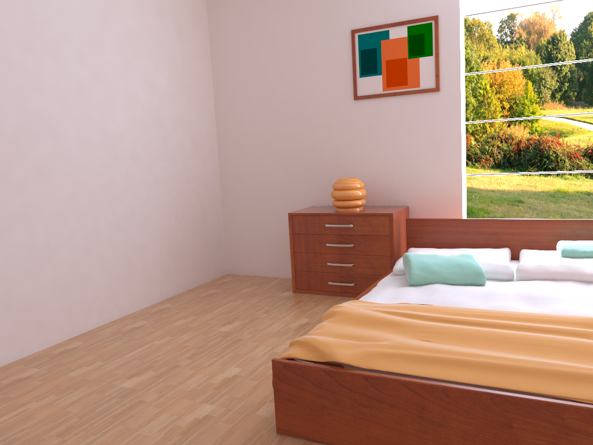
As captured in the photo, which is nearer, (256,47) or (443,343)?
(443,343)

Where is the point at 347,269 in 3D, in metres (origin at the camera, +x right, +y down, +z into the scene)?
(0.37, 0.34, 3.73)

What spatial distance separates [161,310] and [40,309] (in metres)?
0.87

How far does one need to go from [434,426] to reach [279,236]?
2848mm

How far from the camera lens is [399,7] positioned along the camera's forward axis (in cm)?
369

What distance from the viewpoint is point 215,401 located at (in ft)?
7.42

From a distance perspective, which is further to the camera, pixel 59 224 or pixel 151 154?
pixel 151 154

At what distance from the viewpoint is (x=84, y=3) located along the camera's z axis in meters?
3.27

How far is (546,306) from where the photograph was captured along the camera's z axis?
2.34 m

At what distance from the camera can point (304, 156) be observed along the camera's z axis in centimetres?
420

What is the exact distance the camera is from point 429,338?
1986 mm

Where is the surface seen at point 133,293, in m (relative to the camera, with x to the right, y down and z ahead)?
(-1.17, 0.51, 3.67)

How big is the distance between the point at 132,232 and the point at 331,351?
7.30ft

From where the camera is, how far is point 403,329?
208 cm

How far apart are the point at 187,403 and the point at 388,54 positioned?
278 cm

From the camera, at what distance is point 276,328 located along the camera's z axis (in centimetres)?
316

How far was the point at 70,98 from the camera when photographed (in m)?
3.18

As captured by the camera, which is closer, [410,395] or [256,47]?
[410,395]

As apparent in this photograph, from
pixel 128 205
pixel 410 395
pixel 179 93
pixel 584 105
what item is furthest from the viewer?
pixel 584 105

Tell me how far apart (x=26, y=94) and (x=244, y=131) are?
1.85 metres

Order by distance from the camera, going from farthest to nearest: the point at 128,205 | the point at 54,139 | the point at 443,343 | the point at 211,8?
the point at 211,8 > the point at 128,205 > the point at 54,139 > the point at 443,343

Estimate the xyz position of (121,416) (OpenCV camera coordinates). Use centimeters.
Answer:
(-74, 82, 217)

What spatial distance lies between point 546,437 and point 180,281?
3.11 meters
